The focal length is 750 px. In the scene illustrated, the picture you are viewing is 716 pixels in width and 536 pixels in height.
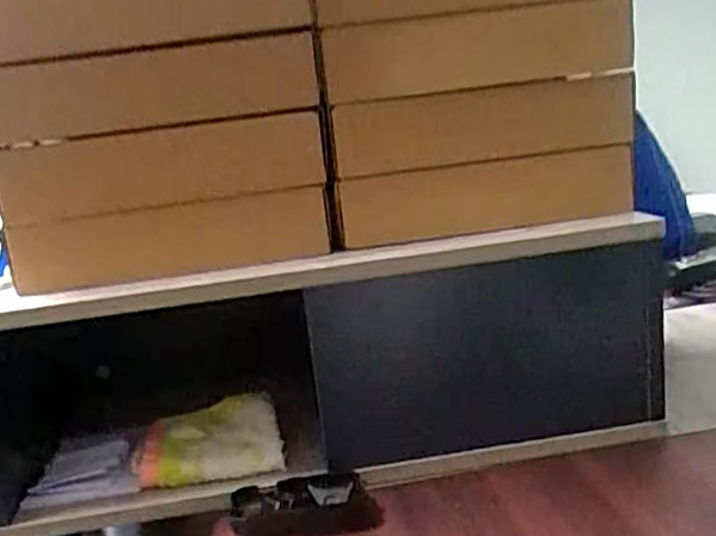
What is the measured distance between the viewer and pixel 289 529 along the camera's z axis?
58.9 centimetres

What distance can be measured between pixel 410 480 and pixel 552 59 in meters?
0.48

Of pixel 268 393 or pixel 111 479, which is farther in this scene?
pixel 268 393

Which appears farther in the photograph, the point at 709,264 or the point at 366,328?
the point at 709,264

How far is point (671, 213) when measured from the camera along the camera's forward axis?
3.336ft

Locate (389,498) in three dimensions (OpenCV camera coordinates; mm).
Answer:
(27, 200, 639)

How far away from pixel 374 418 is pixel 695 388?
1.188 ft

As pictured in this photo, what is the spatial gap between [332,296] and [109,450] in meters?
0.29

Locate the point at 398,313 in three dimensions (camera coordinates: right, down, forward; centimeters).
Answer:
(3.6, 4.0, 66.0)

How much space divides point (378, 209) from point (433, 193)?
0.06 m

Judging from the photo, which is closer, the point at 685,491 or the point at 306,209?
the point at 685,491

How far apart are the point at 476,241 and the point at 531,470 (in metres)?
0.21

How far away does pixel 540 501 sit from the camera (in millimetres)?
605

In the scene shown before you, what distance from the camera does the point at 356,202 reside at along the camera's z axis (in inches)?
28.17

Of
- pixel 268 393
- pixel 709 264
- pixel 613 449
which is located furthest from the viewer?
pixel 709 264

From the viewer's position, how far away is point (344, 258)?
0.63 meters

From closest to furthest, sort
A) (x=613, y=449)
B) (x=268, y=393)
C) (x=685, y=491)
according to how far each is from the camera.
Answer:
(x=685, y=491), (x=613, y=449), (x=268, y=393)

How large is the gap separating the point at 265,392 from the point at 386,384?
0.12 m

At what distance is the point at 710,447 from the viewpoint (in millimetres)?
663

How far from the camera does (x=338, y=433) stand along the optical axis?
0.77 metres

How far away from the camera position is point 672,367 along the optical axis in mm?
852

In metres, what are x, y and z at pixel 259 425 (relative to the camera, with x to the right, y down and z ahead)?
(-0.097, 0.156, 0.729)

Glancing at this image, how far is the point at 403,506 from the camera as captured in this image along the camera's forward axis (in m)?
0.62
